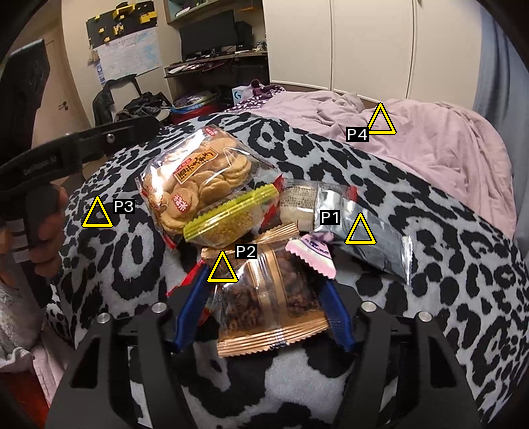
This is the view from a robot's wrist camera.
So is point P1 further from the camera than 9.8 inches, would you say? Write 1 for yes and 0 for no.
0
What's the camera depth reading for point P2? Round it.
4 inches
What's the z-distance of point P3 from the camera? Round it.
8 inches
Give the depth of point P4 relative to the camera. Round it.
23 inches
